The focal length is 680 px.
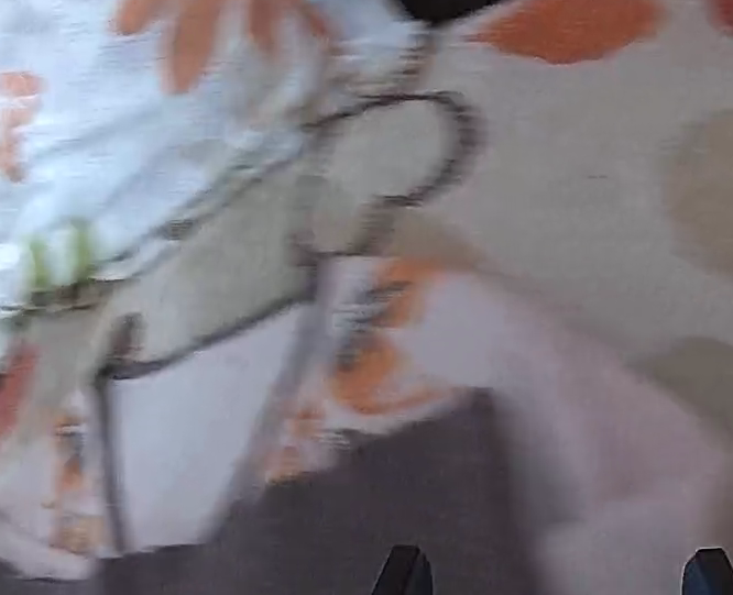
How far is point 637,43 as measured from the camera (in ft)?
0.836

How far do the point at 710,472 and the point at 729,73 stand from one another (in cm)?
15.8

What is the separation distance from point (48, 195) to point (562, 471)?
372 millimetres

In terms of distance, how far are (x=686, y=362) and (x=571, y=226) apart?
6.7cm

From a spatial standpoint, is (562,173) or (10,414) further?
(10,414)

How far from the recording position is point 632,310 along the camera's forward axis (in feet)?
0.607

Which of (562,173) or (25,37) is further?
(25,37)

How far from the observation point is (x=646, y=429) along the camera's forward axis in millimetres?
152

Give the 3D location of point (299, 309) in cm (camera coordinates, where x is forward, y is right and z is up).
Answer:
(26.6, -2.6, -0.4)

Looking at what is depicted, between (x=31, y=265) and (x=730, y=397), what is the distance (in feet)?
1.475

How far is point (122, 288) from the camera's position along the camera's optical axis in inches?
15.85

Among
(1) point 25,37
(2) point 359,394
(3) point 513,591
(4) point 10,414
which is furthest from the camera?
(4) point 10,414

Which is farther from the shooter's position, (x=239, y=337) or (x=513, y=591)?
(x=239, y=337)

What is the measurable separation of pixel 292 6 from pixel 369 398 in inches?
9.56

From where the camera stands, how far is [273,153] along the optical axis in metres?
0.367

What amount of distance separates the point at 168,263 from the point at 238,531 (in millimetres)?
202

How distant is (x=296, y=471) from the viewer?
0.215 meters

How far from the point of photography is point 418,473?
0.611 feet

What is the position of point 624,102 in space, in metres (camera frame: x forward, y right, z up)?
(0.236, 0.094, 0.077)

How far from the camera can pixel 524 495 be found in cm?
16.3

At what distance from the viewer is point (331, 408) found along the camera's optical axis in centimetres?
22.1

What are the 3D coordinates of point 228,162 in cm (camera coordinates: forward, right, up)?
(38.0, -8.2, 7.8)

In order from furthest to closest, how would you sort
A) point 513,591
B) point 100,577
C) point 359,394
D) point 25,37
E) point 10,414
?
point 10,414 > point 25,37 > point 100,577 > point 359,394 > point 513,591
